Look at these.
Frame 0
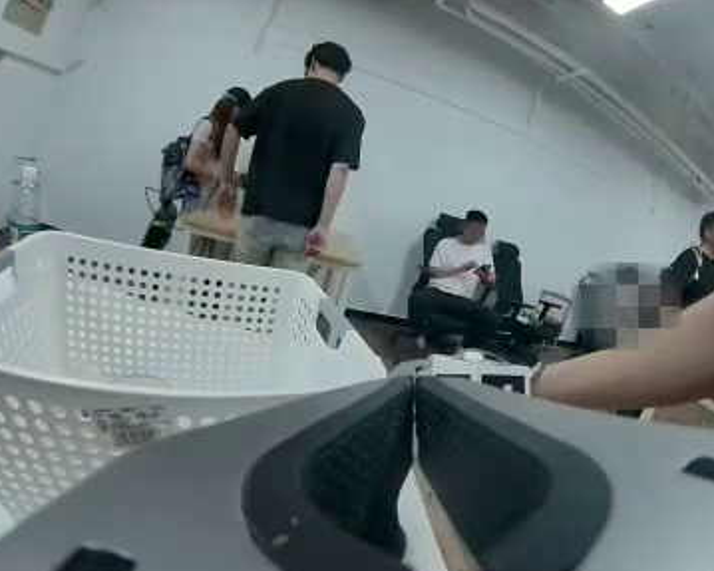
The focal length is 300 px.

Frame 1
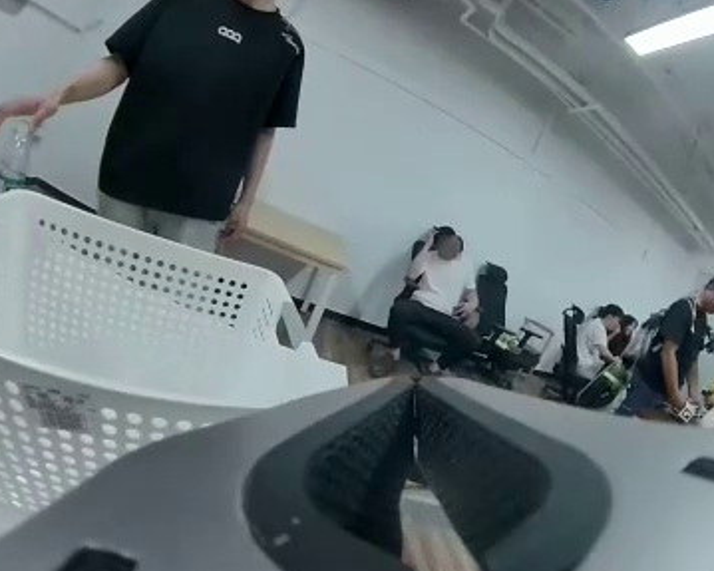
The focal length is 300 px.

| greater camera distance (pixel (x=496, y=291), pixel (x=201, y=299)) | pixel (x=496, y=291) |
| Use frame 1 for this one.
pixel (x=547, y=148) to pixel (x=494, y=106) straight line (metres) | 0.76 |
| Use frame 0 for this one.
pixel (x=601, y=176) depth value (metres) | 2.63 |
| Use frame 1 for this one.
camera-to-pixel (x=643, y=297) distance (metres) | 3.29 |
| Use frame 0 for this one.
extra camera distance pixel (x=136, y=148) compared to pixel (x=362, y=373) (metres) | 1.88 |
